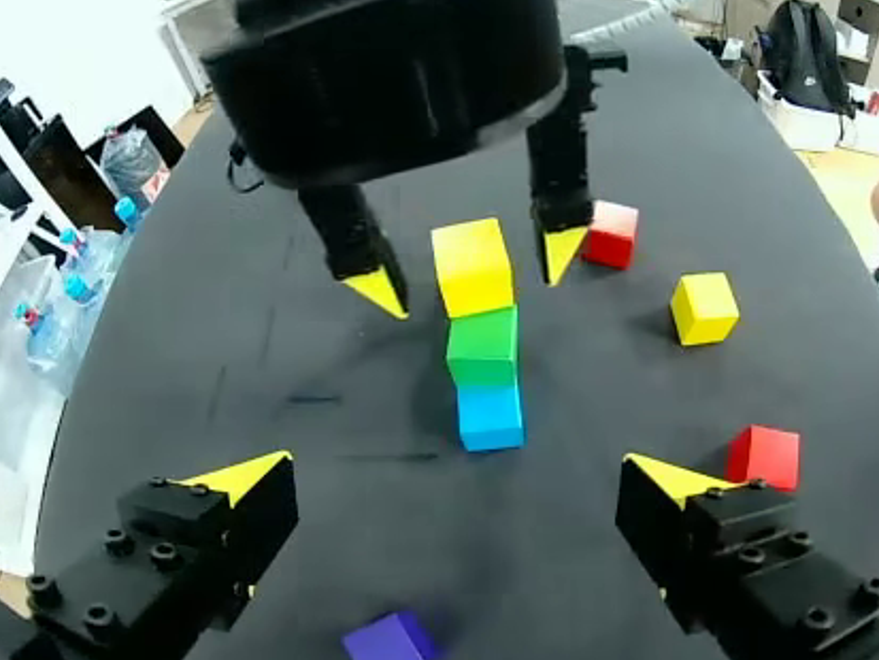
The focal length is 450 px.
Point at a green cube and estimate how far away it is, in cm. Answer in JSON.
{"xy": [484, 341], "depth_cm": 19.7}
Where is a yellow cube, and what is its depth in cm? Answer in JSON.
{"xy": [705, 314], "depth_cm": 21.7}
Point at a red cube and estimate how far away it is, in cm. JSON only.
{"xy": [611, 235], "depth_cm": 25.9}
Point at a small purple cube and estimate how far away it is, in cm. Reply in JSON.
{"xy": [388, 650], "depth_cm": 14.6}
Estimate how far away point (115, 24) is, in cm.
160.3
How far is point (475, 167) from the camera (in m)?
0.361
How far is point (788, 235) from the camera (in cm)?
27.4
